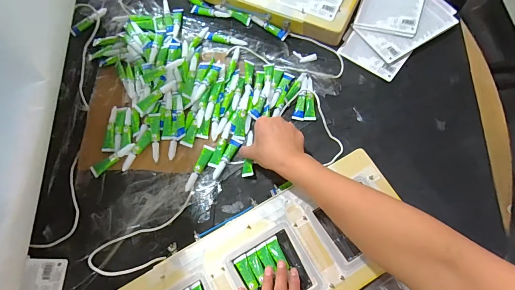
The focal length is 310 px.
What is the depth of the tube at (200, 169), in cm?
51.1
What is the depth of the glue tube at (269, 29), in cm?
60.6
